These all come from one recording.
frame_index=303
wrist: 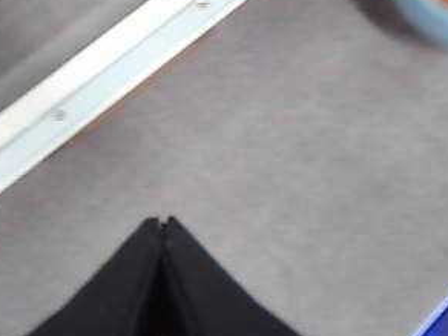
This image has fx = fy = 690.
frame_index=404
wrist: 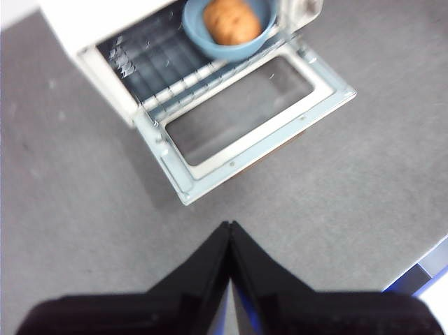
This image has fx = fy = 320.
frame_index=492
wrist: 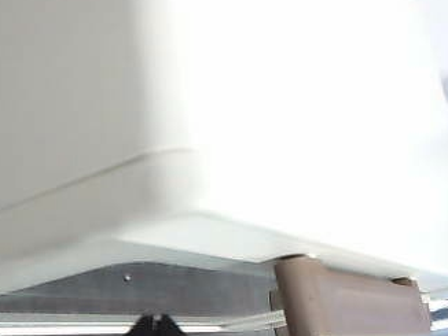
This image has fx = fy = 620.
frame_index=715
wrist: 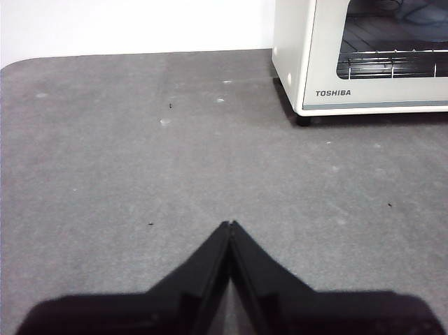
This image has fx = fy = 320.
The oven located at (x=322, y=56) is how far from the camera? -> Approximately 346 mm
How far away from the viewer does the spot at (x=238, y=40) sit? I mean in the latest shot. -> Approximately 679 mm
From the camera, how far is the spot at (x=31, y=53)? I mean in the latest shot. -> Approximately 651 mm
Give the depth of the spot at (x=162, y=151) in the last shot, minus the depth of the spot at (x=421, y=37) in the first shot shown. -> -142 mm
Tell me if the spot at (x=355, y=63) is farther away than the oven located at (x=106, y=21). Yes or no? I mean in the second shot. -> Yes
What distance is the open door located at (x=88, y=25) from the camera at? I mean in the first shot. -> Approximately 499 mm
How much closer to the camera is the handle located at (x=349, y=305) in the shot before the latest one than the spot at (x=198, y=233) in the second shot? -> 245 mm
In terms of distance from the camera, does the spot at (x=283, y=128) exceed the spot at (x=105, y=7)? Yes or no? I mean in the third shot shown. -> Yes
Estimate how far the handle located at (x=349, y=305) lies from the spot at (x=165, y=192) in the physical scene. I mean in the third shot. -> Approximately 115 mm
